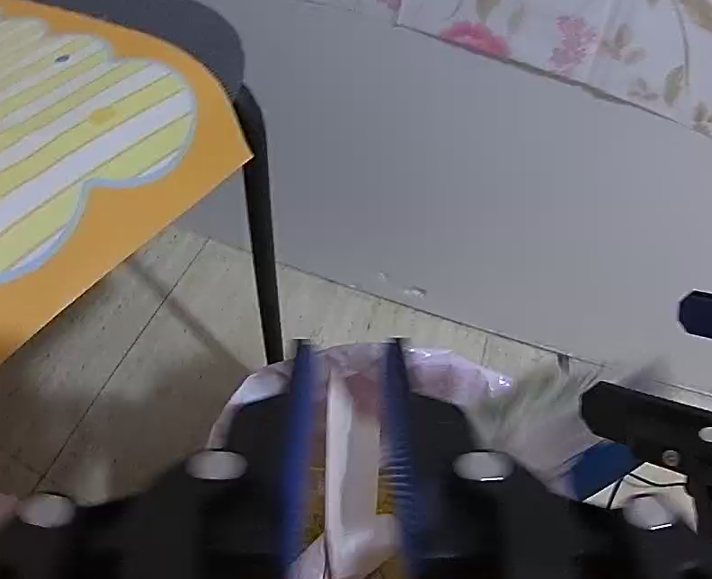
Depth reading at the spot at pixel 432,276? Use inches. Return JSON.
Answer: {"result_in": 30.5}
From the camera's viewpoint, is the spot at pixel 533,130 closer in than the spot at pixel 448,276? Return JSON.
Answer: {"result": true}
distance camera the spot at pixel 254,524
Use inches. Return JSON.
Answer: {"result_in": 2.9}
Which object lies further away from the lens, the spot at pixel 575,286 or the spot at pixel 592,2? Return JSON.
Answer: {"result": "spot at pixel 575,286"}
